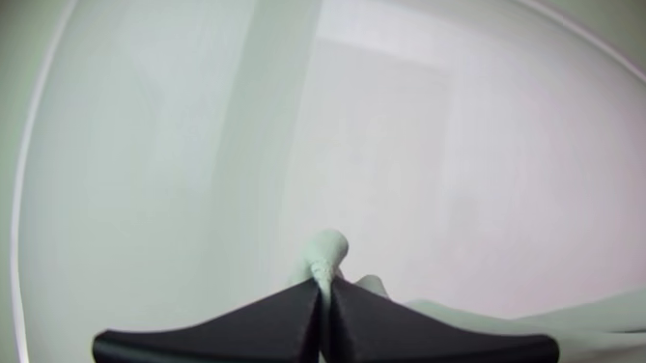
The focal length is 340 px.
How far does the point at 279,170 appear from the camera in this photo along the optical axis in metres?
0.58

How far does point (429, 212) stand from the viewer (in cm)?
58.8

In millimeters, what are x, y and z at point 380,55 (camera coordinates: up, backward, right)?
(245, -609, 111)

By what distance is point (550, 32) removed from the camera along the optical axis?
2.085 feet

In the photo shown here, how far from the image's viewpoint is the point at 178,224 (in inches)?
22.25

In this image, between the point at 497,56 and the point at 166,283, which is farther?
the point at 497,56

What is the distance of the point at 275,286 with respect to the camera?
1.840 ft

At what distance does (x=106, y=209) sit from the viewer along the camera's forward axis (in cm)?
56.1

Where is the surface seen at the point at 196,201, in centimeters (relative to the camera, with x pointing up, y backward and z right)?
(-3.4, -57.1, -22.7)

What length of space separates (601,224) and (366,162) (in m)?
0.62

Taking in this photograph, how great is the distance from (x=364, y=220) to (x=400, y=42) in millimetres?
356

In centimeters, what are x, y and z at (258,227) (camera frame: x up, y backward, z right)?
(-7.9, -57.2, -11.3)

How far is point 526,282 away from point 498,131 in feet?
1.05

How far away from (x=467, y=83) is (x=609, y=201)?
49.2cm

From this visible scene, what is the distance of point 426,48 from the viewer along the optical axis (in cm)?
61.5

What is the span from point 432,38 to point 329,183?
370mm

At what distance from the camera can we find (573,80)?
62.7cm

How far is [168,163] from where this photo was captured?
1.886 feet

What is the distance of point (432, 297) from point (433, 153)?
0.890 feet

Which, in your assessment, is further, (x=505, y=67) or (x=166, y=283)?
(x=505, y=67)
